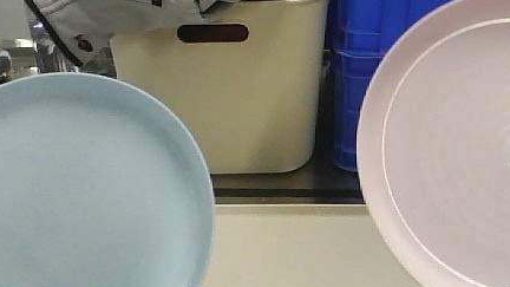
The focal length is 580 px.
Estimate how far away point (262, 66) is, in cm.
64.7
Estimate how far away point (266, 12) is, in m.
0.617
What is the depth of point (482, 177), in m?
0.344
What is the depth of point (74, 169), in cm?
35.8
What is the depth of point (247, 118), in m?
0.676
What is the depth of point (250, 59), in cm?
64.2
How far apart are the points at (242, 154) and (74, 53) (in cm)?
23.6
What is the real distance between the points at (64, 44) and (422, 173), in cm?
35.8
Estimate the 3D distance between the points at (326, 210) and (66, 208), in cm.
35.1
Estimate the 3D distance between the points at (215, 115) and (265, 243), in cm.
15.6
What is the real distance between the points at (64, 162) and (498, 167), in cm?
26.3
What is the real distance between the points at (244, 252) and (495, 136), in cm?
34.2
